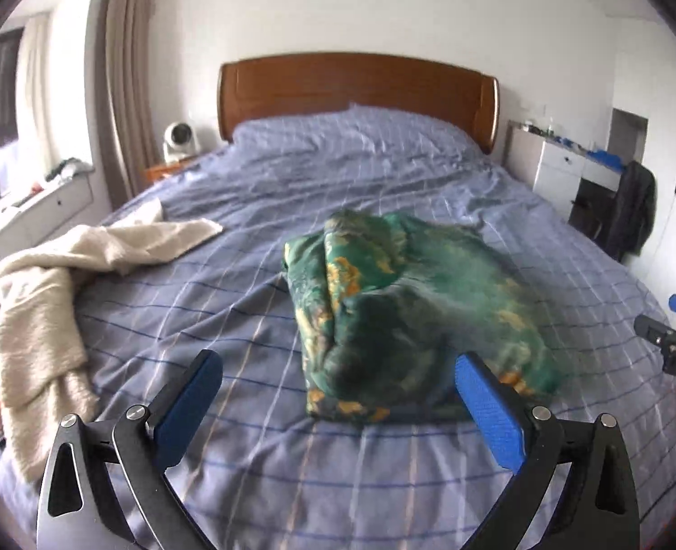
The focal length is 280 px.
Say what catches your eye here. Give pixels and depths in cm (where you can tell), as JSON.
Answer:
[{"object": "cream garment", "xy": [46, 291]}, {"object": "green patterned garment", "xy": [403, 309]}, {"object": "bed", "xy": [294, 191], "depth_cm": 70.4}, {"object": "wooden headboard", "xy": [358, 92], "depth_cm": 138.3}]

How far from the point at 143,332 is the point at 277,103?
62.92 inches

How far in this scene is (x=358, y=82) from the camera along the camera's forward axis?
1355mm

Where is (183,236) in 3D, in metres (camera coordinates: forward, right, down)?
(0.454, -0.283, -0.070)

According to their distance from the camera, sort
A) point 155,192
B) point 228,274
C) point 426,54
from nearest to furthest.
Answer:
point 228,274, point 155,192, point 426,54

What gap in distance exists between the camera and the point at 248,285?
14.31 inches

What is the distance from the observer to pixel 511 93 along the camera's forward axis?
134.0 centimetres

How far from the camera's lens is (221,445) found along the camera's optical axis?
0.194 m

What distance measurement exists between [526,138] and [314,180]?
1516 millimetres

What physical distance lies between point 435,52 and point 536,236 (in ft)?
4.832

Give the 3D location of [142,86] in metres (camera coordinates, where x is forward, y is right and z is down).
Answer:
(1.332, -1.463, -1.405)

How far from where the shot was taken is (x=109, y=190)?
56.37 inches

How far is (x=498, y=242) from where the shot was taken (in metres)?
0.529

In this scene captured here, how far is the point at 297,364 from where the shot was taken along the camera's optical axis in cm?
27.9

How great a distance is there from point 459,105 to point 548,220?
112.2 centimetres

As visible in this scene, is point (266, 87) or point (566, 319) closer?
point (566, 319)

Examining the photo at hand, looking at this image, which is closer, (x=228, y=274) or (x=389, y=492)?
(x=389, y=492)

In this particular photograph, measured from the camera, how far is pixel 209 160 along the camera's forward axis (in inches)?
44.40
